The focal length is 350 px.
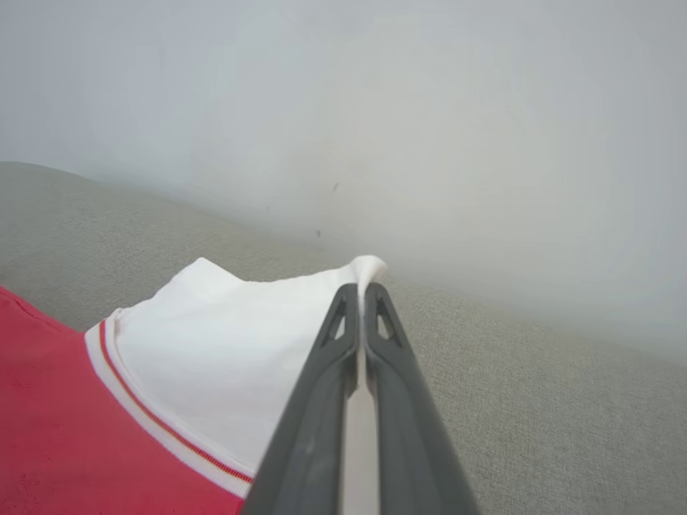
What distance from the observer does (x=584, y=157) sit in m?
0.331

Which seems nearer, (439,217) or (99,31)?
(439,217)

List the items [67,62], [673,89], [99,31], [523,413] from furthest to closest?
[67,62] → [99,31] → [673,89] → [523,413]

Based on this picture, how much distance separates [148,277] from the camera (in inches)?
12.31

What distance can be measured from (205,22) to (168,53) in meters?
0.083

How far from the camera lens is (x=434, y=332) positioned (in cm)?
29.0

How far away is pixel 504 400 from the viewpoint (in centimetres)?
24.1

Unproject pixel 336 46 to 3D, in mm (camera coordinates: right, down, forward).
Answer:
(-7, -231, 382)

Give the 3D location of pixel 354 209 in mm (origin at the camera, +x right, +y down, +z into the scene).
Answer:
(16, -66, 491)

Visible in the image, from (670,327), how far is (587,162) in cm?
23.5

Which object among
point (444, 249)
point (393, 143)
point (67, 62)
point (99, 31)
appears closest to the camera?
point (393, 143)

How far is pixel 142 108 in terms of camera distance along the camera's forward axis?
0.561 m

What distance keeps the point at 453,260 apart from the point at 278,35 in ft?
1.139

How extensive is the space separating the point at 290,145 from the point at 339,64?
0.418ft

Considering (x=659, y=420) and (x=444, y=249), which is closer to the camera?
(x=659, y=420)

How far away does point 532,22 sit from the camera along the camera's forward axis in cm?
29.4

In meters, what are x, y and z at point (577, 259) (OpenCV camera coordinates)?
(0.274, 0.002, 0.389)

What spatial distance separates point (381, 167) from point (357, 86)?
0.317 ft

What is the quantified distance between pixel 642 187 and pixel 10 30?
37.78 inches

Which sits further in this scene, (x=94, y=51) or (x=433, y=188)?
(x=94, y=51)

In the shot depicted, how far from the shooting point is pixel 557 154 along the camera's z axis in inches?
13.45

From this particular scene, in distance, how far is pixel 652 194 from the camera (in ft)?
1.052

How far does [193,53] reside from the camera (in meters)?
0.467
